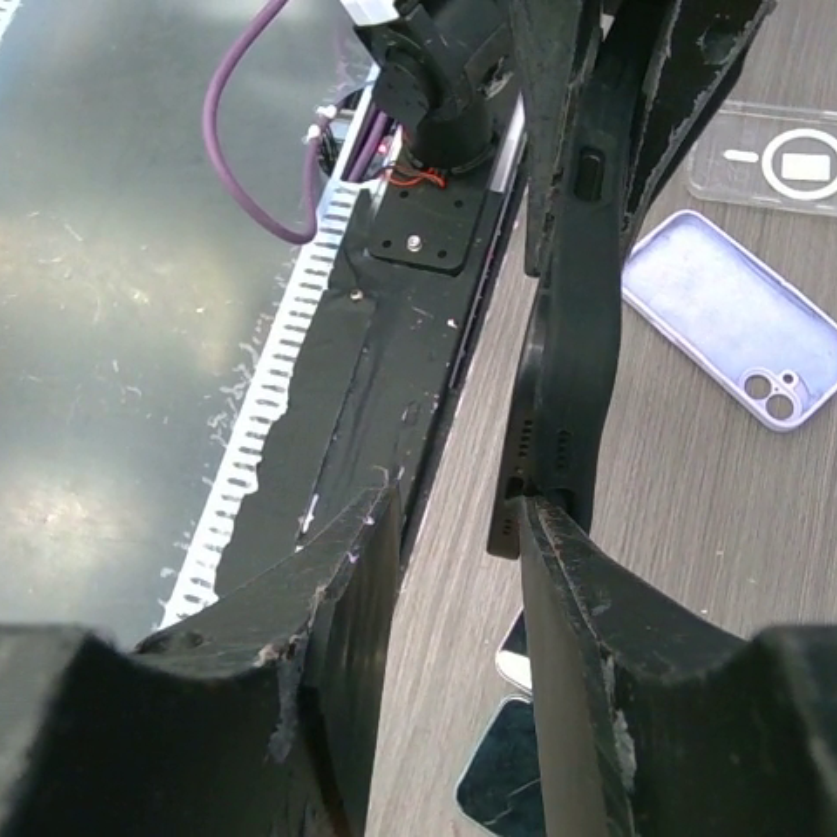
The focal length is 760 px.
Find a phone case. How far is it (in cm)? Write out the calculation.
Location: (775, 349)
Endpoints: (698, 363), (777, 274)
Apparent size = √((777 - 698)² + (363 - 274)²) = 119 px
Real size ≈ 7.9 cm
Distance = focal length · real size / apparent size = 760 · 7.9 / 119 = 50.5 cm
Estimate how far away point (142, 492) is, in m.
0.49
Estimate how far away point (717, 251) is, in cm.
49.0
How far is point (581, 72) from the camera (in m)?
0.17
